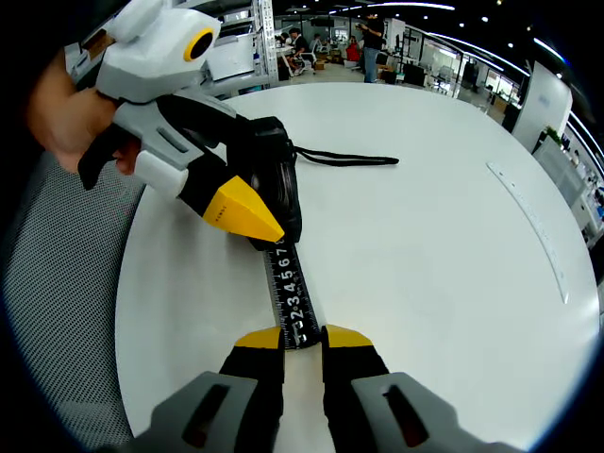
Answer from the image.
Q1. Is the tape measure small enough across to fit a 4 cm opening? Yes or no?
A1. Yes.

